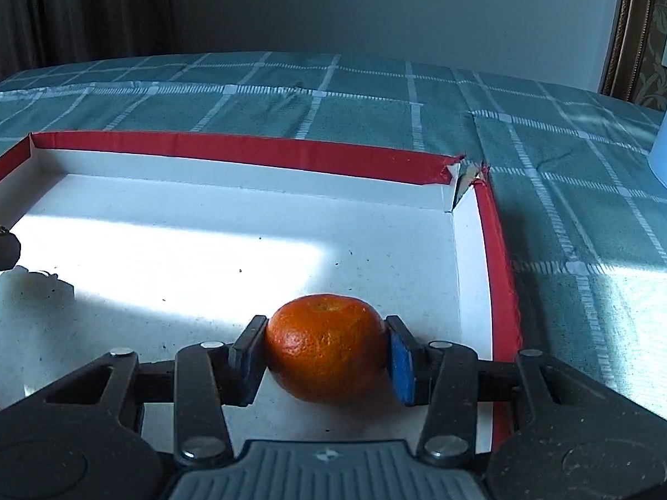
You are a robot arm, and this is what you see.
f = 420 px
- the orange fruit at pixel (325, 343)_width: 4 centimetres
